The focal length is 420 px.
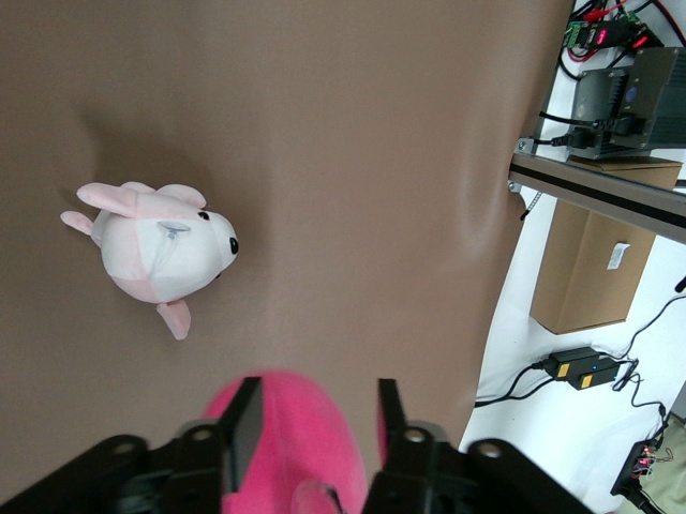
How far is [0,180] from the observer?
0.415 m

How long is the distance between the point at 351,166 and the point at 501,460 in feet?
1.490

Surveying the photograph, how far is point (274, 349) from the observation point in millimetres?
594

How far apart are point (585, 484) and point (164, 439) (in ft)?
3.375

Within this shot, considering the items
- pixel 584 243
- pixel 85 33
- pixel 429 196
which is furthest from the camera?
pixel 584 243

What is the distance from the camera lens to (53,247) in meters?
0.452

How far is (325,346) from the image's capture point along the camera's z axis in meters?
0.620

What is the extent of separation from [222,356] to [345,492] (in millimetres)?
447

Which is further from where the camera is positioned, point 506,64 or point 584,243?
point 584,243

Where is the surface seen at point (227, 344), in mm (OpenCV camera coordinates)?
(-162, 113, 568)

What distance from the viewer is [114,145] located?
1.423 feet

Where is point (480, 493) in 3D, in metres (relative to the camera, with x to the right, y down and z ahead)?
(0.033, 0.057, 0.102)

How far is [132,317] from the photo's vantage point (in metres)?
0.511

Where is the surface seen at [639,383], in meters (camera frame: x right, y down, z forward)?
(0.669, 0.280, 0.940)

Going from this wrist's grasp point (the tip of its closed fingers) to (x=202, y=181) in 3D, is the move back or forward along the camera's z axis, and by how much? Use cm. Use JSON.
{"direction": "forward", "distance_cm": 31.0}

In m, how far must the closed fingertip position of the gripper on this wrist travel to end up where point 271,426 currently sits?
0.021

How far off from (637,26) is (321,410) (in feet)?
2.260

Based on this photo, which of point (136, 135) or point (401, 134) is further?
point (401, 134)

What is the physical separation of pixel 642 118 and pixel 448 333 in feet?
1.321

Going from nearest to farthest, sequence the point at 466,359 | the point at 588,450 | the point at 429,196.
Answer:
1. the point at 429,196
2. the point at 466,359
3. the point at 588,450

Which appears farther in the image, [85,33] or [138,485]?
[85,33]

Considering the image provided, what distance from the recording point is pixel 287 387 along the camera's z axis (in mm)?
188

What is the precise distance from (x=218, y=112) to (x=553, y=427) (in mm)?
910

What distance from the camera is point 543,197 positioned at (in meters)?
0.646

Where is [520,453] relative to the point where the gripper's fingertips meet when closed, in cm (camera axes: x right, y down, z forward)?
(5.6, -1.2, -5.7)

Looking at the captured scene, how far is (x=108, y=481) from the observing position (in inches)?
3.89

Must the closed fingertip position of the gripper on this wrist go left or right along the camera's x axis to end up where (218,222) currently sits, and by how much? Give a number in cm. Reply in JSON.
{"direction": "left", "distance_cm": 10.6}
